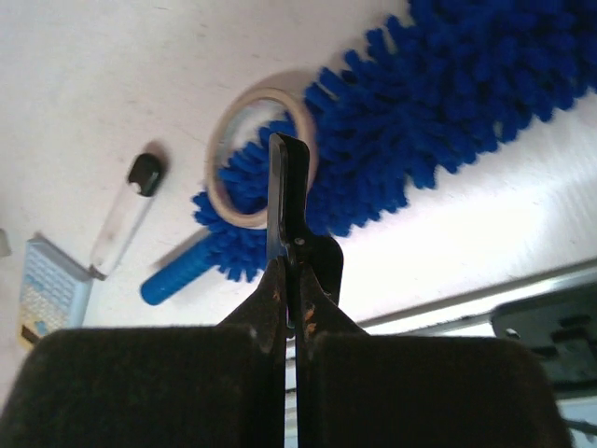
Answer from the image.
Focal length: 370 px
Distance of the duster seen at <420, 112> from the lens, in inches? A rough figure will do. 8 inches
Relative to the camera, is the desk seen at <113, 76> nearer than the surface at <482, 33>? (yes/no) no
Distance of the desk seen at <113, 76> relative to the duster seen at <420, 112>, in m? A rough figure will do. 0.25 metres
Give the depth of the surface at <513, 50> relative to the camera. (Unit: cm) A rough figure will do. 17 centimetres
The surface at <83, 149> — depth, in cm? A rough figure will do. 33 centimetres
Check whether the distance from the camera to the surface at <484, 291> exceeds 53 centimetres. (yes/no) no
